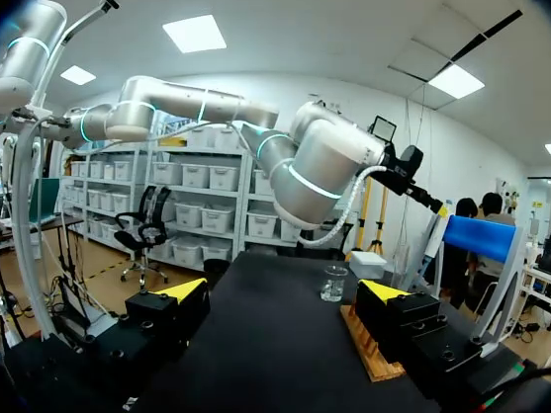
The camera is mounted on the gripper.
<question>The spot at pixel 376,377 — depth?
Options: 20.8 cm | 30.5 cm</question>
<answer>20.8 cm</answer>
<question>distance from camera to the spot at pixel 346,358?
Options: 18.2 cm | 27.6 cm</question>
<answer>27.6 cm</answer>
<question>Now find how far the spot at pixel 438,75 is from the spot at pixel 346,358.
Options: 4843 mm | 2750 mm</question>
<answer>2750 mm</answer>
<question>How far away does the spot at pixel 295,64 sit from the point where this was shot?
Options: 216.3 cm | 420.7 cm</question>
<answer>216.3 cm</answer>
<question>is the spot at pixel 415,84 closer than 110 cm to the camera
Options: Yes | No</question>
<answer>No</answer>
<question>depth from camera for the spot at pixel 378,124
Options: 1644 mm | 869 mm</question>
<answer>1644 mm</answer>
